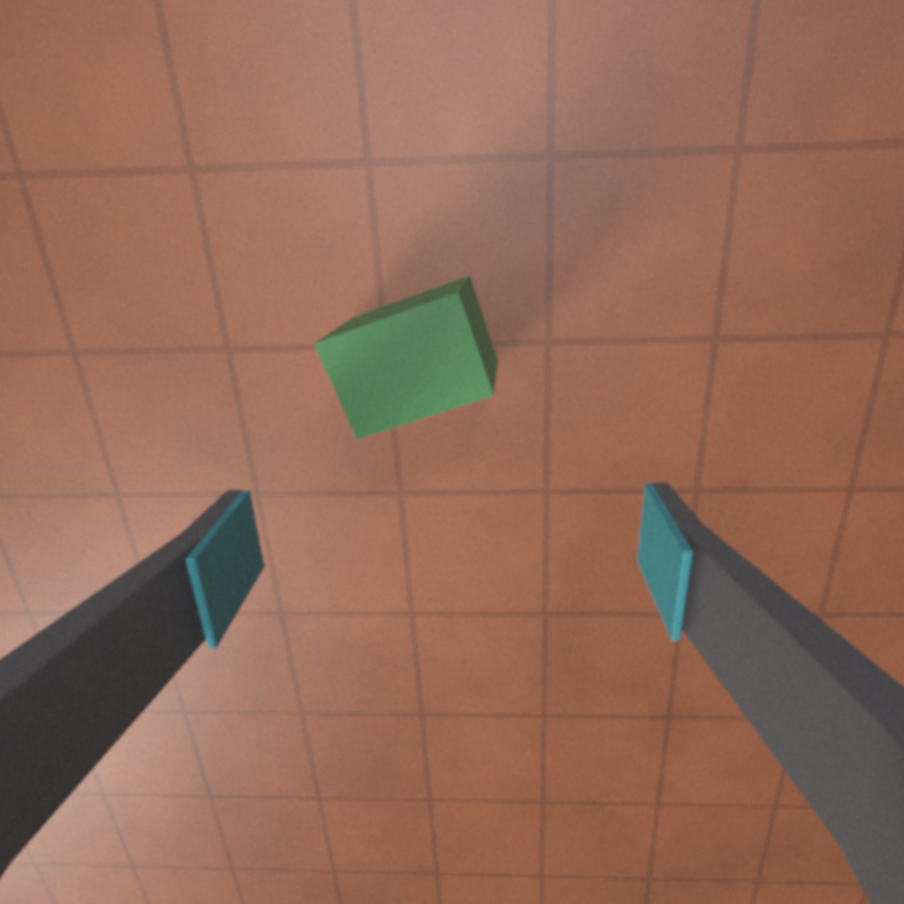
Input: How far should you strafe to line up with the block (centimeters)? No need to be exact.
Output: left 1
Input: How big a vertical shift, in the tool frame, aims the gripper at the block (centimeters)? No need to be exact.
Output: up 4
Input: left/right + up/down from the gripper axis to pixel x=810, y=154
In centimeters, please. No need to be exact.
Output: right 10, up 9
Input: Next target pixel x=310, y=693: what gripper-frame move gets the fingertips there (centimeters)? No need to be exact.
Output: left 6, down 11, forward 6
